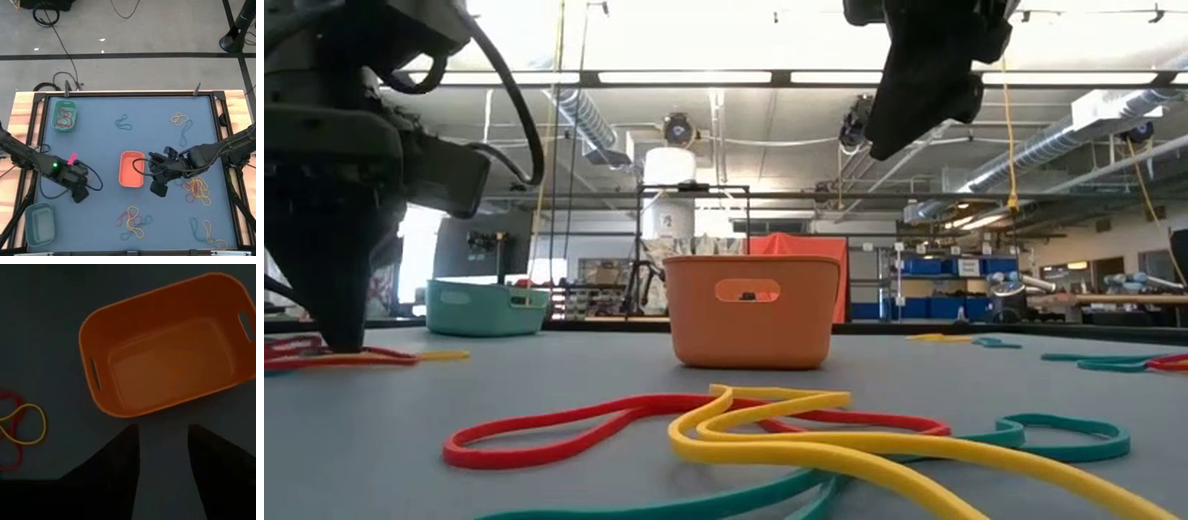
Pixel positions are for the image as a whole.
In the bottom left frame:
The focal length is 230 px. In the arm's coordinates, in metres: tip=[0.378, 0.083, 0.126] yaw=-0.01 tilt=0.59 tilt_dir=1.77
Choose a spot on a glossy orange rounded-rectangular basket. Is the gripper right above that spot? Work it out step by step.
Glossy orange rounded-rectangular basket: at (174, 345)
Where the gripper would land: (173, 439)
Error right in the picture: about 0.004 m
Error up in the picture: about 0.102 m
Picture right, in the arm's axes = (cos(yaw), sin(yaw)) = (cos(-0.01), sin(-0.01)) = (1.000, -0.010)
Picture up, in the arm's axes = (-sin(yaw), cos(yaw)) = (0.010, 1.000)
Move = error right * picture right + error up * picture up = 0.004 * (1.000, -0.010) + 0.102 * (0.010, 1.000) = (0.005, 0.102) m
New position = tip + move = (0.378, 0.083) + (0.005, 0.102) = (0.383, 0.185) m
Distance to move = sqrt(0.005^2 + 0.102^2) = 0.102 m
Lined up (within 0.02 m)? 0.102 >= 0.02, so no
